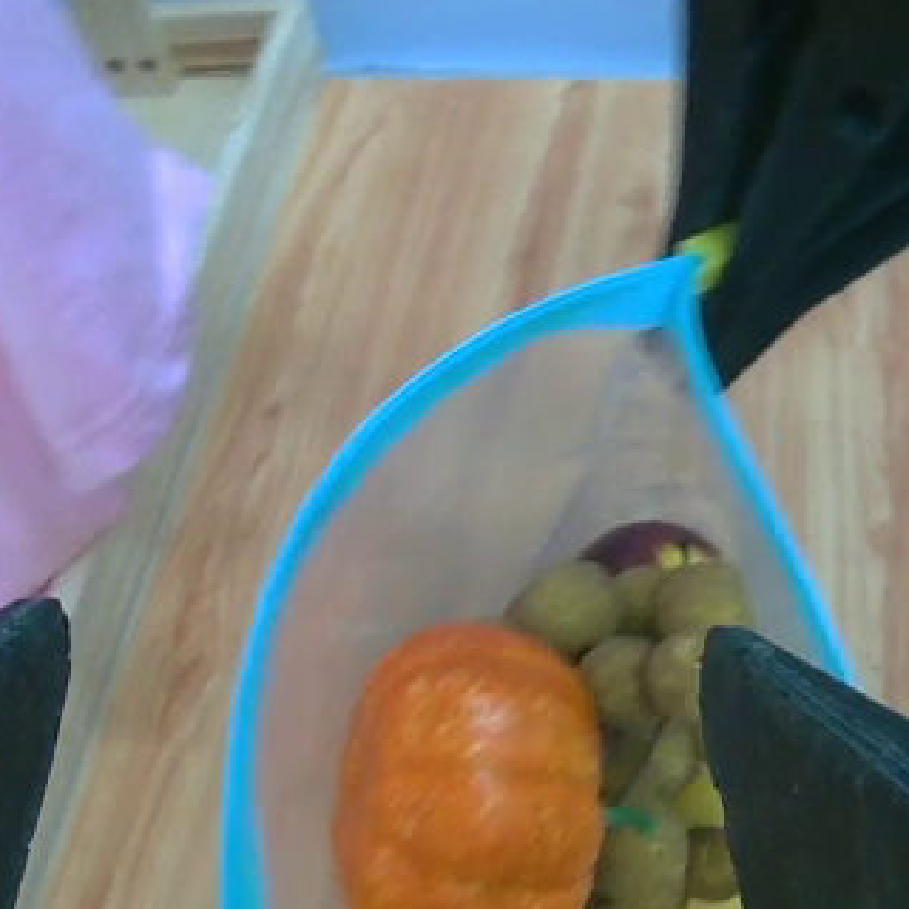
Prompt: How far am I from the orange pumpkin-like fruit, measured at the fingertips, in centimeters? Return JSON.
Response: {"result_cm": 8.5}

